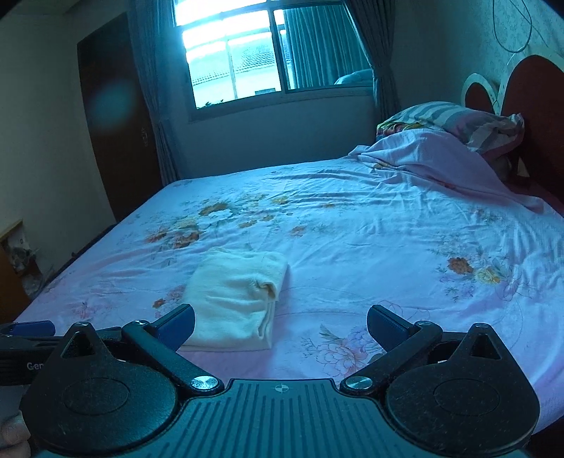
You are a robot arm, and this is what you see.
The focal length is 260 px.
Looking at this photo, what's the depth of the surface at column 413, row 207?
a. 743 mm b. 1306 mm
a
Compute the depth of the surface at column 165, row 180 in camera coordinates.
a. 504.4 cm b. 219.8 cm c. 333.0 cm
b
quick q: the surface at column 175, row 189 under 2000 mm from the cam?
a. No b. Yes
b
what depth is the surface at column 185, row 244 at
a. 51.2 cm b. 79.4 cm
b
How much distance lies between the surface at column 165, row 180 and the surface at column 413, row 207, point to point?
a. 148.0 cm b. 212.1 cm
b
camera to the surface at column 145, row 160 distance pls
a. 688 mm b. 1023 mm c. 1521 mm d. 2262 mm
d
